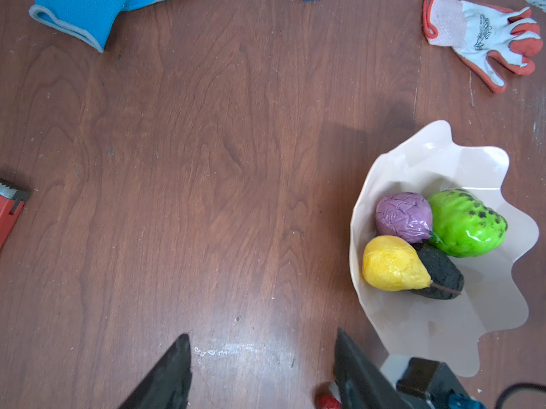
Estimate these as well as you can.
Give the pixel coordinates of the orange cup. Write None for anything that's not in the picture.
None

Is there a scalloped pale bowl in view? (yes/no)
Yes.

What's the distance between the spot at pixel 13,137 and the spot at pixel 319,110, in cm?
Approx. 32.1 centimeters.

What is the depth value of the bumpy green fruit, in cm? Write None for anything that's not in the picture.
Approx. 25.0 centimeters.

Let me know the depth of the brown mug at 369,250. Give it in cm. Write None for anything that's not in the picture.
None

